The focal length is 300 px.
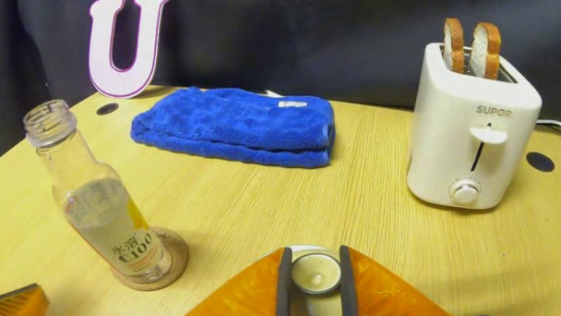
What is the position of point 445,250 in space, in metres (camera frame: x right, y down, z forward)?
(0.172, 0.119, 0.270)

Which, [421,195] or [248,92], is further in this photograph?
[248,92]

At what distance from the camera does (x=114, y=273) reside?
273 millimetres

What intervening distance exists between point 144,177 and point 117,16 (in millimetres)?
488

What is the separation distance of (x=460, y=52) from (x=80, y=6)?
891 mm

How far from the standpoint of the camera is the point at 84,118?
1.937 feet

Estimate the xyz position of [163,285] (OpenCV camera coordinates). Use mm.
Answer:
(-122, 148, 262)

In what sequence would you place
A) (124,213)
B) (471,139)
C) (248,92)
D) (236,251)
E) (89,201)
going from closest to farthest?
(89,201) < (124,213) < (471,139) < (236,251) < (248,92)

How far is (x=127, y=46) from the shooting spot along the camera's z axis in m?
0.601

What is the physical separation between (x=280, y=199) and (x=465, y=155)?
0.742 feet

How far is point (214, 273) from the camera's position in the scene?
279 millimetres

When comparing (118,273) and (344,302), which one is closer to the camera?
(344,302)

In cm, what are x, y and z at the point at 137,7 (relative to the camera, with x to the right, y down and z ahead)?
(-34.3, -37.3, 54.5)

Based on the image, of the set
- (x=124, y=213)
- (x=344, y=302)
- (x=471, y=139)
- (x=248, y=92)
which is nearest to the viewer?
(x=344, y=302)

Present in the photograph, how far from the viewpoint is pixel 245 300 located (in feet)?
0.334

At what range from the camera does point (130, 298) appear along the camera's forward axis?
9.75 inches

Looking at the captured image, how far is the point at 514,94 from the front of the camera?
218 mm

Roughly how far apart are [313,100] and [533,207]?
432 mm

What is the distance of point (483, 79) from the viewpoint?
0.244 metres

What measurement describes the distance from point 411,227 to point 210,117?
0.361 metres

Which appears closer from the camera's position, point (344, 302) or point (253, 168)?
point (344, 302)

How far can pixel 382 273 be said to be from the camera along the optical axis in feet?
0.382

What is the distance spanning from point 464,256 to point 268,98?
0.455m
